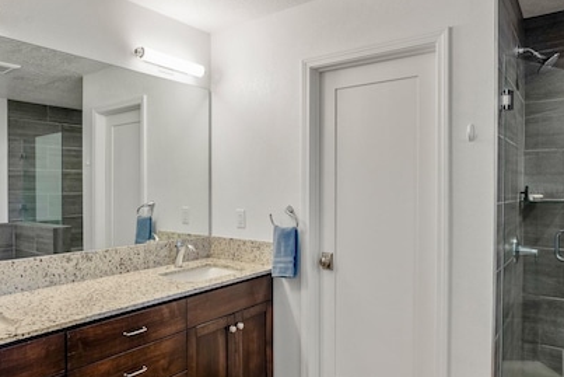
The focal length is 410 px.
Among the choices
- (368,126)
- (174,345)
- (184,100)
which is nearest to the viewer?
(174,345)

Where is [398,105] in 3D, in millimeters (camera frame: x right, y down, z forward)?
(646, -459, 2277)

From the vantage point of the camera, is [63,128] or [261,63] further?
[261,63]

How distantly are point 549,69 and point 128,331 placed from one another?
9.17 ft

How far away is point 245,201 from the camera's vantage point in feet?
9.21

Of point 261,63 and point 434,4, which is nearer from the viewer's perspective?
point 434,4

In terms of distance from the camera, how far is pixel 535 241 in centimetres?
248

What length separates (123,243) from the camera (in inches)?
100

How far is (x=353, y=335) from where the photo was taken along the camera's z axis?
2.46 meters

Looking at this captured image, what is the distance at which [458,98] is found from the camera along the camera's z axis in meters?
2.00

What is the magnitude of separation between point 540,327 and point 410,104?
5.41 ft

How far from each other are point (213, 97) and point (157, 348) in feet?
5.75

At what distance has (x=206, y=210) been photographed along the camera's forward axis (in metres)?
2.95

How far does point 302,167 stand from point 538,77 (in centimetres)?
156

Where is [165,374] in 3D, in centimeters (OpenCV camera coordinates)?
(-56, 90, 198)

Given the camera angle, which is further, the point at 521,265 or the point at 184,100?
the point at 184,100

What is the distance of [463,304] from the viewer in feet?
6.50

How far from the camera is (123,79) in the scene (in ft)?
8.18

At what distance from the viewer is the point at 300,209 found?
8.36ft

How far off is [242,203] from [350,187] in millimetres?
776

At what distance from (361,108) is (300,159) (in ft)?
1.57

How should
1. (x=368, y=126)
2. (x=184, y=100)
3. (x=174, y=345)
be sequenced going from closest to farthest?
(x=174, y=345) < (x=368, y=126) < (x=184, y=100)

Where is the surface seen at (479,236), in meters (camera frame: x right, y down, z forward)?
(0.94, 0.23, 1.94)
